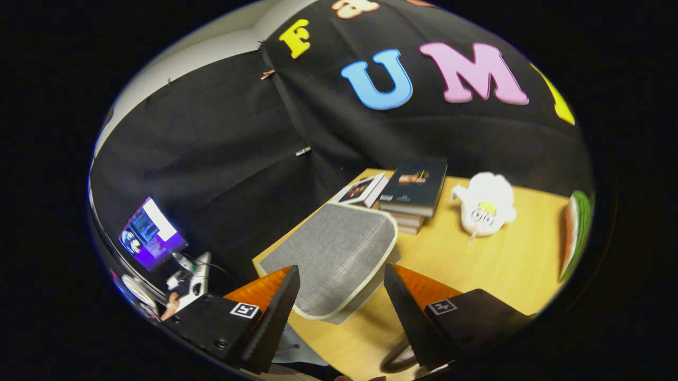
Input: Check whether the distance from the camera to the spot at (293, 143) exceeds 2000 millimetres.
(a) Yes
(b) No
Output: (b) No
Input: Is it the spot at (239, 119) or the spot at (419, 189) that's closer to the camera?
(a) the spot at (239, 119)
(b) the spot at (419, 189)
Output: (b) the spot at (419, 189)
Input: Which object lies further away from the lens, the spot at (292, 225) or the spot at (233, 142)?
(a) the spot at (292, 225)
(b) the spot at (233, 142)
Output: (a) the spot at (292, 225)
Input: What's the length of the vector from the spot at (292, 225) to the spot at (233, 142)?
(a) 735 millimetres
(b) 420 millimetres
(c) 240 millimetres
Output: (a) 735 millimetres
Input: Are the camera and the spot at (253, 164) separated by more than 700 millimetres?
(a) No
(b) Yes
Output: (b) Yes
Input: Distance of the spot at (369, 303) from camera < 200 millimetres?
(a) Yes
(b) No
Output: (b) No
Input: Could you tell me how far apart the spot at (369, 303) and the spot at (253, 164) really are?
(a) 1010 millimetres
(b) 4339 millimetres
(c) 487 millimetres
(d) 2093 millimetres
Output: (a) 1010 millimetres
